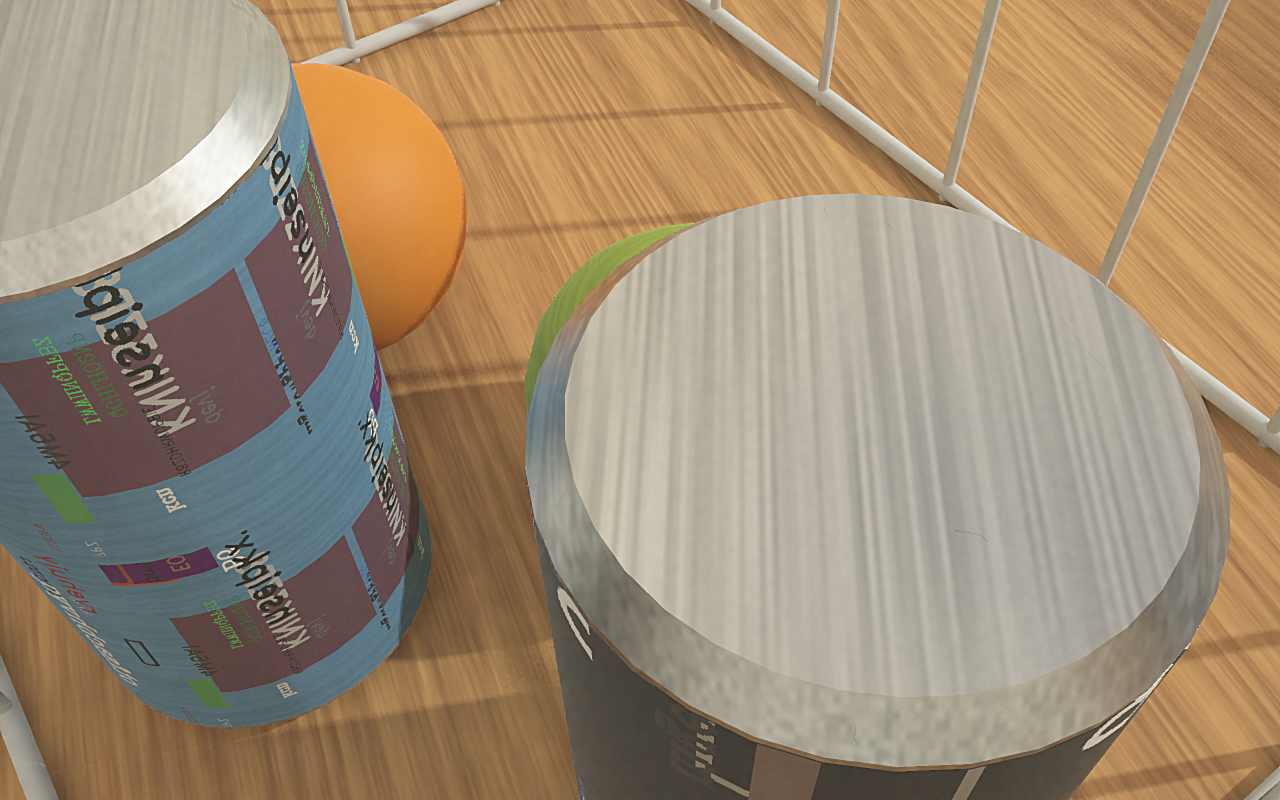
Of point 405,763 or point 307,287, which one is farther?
point 405,763

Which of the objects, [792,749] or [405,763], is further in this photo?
[405,763]

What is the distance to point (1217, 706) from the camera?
21.7 cm

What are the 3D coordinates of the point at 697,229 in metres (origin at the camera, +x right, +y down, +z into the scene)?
(0.006, -0.018, 0.123)

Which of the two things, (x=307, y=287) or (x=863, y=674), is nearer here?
(x=863, y=674)

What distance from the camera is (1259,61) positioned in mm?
337

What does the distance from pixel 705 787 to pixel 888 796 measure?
0.018 meters

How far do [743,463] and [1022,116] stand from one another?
25.4 centimetres

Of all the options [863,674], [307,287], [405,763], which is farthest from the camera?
[405,763]

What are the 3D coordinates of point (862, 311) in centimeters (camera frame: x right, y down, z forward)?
(2.2, -0.9, 11.6)

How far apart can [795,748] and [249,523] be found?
104mm

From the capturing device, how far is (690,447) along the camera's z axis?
0.106 m

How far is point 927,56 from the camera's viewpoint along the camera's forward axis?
34.2 cm

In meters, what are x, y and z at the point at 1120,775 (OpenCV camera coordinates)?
(0.086, 0.068, 0.210)

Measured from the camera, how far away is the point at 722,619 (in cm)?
9.5

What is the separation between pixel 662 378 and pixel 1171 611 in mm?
48

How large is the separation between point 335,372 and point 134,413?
0.032 meters

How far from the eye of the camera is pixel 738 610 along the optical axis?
9.6 centimetres

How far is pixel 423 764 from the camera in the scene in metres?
0.213

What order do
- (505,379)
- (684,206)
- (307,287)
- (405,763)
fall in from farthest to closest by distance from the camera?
(684,206) → (505,379) → (405,763) → (307,287)

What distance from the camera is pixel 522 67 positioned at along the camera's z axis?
342 mm

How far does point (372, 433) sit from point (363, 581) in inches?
1.15

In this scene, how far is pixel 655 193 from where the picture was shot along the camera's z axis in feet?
1.008
